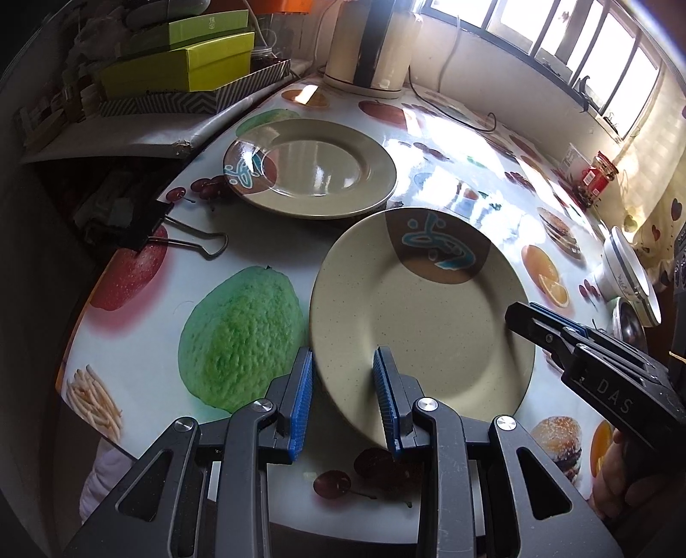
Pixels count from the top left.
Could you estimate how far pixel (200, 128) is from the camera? 0.240 m.
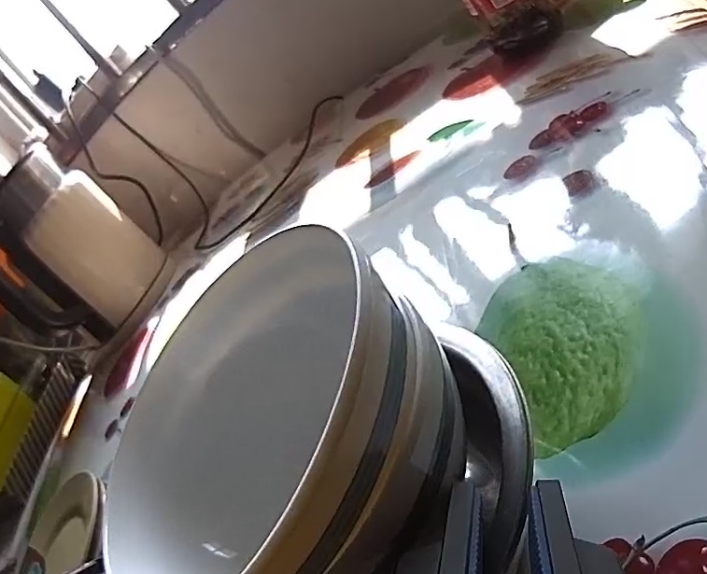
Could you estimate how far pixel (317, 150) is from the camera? 0.584 m.
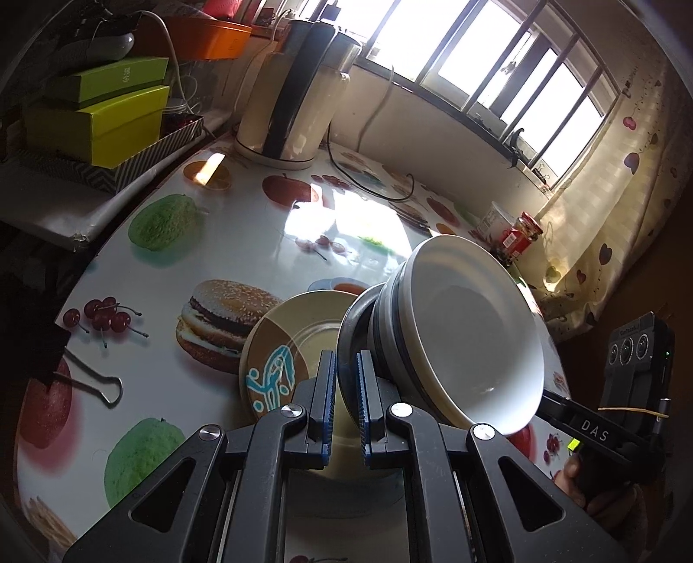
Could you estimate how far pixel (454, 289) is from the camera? 0.154 m.
